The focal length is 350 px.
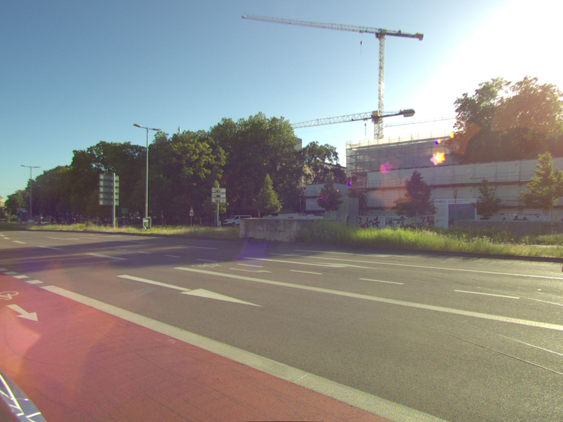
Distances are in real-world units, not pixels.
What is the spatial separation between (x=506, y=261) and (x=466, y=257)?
3.57ft

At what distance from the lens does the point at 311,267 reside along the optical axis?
9505mm

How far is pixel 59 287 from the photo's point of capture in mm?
7577

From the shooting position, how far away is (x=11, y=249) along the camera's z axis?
16.8 metres

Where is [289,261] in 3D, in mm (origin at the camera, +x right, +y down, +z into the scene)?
(240, 1529, 10830)

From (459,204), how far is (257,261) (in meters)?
40.8

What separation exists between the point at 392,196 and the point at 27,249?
148ft

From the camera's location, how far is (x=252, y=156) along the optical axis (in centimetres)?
7454

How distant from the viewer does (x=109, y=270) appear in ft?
31.7

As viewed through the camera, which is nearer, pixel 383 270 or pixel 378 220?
pixel 383 270

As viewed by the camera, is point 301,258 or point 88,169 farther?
point 88,169

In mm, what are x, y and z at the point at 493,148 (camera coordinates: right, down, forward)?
(29608, -8437, 48795)

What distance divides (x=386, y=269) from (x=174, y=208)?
194 feet

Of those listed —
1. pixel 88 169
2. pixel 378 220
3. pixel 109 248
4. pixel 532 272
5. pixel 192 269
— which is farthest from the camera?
pixel 88 169

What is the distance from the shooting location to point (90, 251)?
50.0 feet

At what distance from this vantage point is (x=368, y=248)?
13.7 meters

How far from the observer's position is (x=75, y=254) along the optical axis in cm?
1419

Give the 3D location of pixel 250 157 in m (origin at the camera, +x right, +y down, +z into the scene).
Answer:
(-6.68, -11.05, 74.71)

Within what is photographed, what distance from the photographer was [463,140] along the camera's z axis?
5919 cm

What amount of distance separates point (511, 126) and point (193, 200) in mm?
51361

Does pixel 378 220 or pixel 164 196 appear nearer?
pixel 378 220

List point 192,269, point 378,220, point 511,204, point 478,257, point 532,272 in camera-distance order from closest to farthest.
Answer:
point 532,272, point 192,269, point 478,257, point 511,204, point 378,220

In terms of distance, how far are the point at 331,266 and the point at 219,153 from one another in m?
60.9
